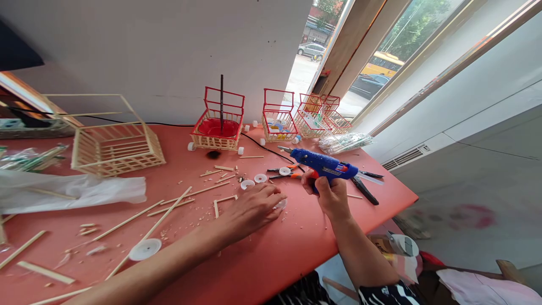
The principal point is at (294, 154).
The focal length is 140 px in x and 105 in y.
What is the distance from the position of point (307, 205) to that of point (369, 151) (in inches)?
20.06

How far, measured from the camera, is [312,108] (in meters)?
0.672

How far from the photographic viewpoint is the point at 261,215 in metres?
0.225

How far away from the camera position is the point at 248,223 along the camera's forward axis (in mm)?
212

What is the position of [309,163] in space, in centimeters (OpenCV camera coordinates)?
(2.1, 1.7, 19.5)

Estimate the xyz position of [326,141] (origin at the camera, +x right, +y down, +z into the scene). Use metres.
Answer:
(0.111, -0.058, 0.476)

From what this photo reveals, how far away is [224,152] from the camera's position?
394mm

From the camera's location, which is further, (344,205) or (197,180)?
(197,180)

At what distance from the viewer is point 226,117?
423 millimetres

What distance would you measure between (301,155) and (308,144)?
350mm

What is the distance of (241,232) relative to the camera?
8.08 inches

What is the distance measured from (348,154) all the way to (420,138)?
0.256 metres

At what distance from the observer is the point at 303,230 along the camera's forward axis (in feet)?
0.955

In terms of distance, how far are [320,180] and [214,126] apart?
36.3cm

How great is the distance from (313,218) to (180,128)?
1.603 ft

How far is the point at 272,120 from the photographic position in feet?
1.552

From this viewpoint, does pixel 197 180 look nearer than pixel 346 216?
No

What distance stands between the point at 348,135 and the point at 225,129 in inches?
17.15

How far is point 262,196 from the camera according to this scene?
0.244 metres

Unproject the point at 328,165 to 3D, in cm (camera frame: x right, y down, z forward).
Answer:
(4.8, 2.1, 19.1)
